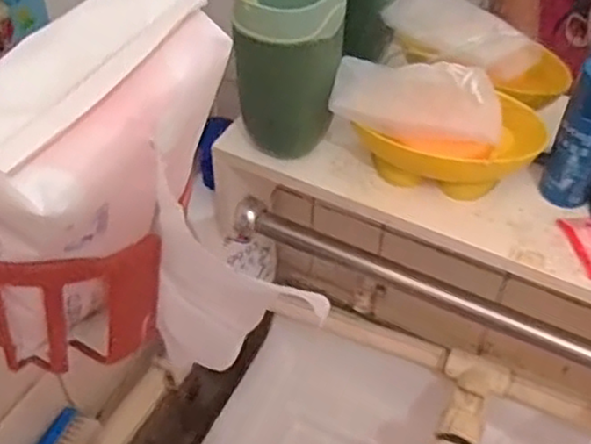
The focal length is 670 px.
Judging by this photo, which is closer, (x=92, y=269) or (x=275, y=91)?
(x=92, y=269)

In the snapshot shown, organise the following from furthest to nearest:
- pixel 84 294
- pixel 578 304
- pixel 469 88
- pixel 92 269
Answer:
pixel 578 304 > pixel 469 88 > pixel 84 294 > pixel 92 269

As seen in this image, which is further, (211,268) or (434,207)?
(434,207)

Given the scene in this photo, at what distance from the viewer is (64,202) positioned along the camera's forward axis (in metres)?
0.212

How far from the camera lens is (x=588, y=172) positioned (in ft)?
1.304

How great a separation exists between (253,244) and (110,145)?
1.275 ft

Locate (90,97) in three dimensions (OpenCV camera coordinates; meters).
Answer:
(-0.067, -0.041, 0.220)

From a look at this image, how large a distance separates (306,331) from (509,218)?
0.328m

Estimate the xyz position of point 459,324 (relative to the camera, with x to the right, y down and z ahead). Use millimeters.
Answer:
(156, 97, 639)

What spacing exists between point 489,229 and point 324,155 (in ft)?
0.398

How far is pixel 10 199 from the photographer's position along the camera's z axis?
0.206 m

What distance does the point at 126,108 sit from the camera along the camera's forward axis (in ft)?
0.751

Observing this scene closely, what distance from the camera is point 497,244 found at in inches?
15.86

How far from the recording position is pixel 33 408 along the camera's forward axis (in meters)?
0.498

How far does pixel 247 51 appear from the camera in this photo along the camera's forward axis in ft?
1.276

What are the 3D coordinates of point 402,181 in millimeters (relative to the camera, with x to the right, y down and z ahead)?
(70, -27, 438)

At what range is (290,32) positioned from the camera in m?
0.373

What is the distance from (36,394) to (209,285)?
0.240m

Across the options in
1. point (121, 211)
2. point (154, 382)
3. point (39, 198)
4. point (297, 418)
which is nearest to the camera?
point (39, 198)

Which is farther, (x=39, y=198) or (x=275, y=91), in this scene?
(x=275, y=91)

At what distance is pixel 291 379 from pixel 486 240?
347 millimetres

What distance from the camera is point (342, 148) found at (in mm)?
460

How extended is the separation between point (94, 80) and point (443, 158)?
227 millimetres
